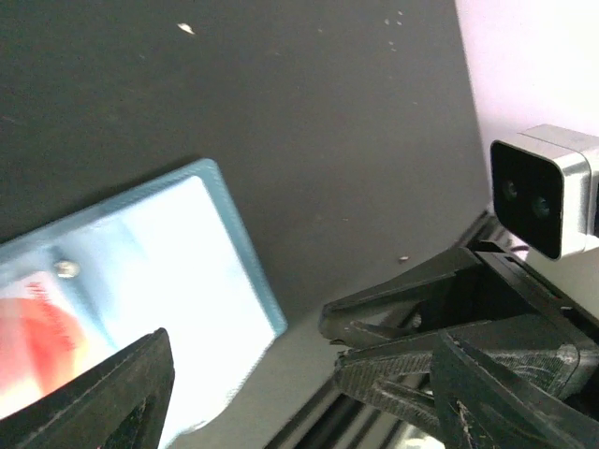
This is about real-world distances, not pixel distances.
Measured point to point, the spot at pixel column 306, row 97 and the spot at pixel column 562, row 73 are 0.50 m apart.
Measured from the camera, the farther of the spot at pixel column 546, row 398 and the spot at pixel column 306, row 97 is the spot at pixel column 306, row 97.
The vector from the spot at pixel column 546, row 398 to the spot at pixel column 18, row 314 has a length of 0.14 m.
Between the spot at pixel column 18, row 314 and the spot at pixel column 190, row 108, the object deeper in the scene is the spot at pixel column 190, row 108.
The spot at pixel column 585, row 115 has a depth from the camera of 0.54 m.
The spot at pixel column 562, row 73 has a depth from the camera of 0.54 m.
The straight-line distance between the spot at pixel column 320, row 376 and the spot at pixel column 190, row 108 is 0.18 m.
